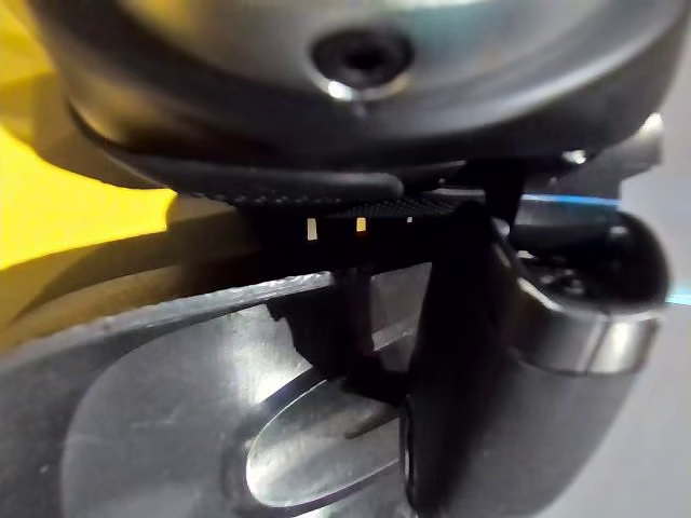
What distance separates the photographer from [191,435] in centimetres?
9.0

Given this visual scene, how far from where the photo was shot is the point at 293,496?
0.356 ft

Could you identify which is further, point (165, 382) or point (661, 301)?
point (165, 382)

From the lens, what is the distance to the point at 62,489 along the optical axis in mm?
75

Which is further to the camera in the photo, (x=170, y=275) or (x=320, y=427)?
(x=320, y=427)

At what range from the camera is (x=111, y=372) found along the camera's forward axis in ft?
0.24

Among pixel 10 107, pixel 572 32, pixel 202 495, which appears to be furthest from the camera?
pixel 202 495

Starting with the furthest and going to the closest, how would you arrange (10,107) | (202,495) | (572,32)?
(202,495) > (10,107) > (572,32)

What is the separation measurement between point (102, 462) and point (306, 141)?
92 mm

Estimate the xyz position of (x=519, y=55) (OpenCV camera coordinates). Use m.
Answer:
(0.020, -0.027, 0.039)

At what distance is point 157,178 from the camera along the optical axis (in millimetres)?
61

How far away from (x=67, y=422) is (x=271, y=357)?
47 mm

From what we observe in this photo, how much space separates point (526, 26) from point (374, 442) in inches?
4.80

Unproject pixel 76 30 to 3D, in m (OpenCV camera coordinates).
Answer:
(-0.036, -0.031, 0.039)

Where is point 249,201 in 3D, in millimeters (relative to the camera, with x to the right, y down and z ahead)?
(-22, -15, 63)

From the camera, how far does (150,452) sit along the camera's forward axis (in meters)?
0.09

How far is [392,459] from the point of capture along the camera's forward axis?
0.12 metres

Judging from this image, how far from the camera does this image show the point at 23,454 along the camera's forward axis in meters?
0.07

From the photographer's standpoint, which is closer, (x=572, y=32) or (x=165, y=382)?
(x=572, y=32)

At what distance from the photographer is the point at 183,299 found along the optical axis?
6.4 centimetres

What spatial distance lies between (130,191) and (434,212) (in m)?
0.07

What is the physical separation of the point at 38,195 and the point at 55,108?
0.064ft

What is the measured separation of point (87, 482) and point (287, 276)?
2.87 inches
